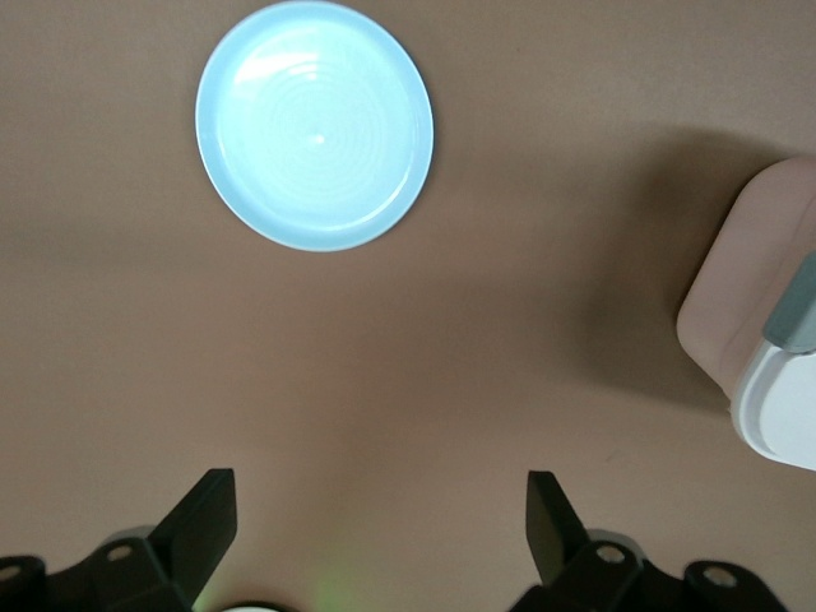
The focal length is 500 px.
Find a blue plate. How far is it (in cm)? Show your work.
Pixel: (314, 125)
Opposite edges: (225, 36), (403, 214)
Apparent size = √((403 - 225)² + (214 - 36)²) = 252 px
Actual size ≈ 18.7 cm
Distance = focal length × actual size / apparent size = 500 × 18.7 / 252 = 37.1 cm
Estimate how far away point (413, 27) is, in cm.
37.8
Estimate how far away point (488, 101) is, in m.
0.400
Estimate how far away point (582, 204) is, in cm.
43.5
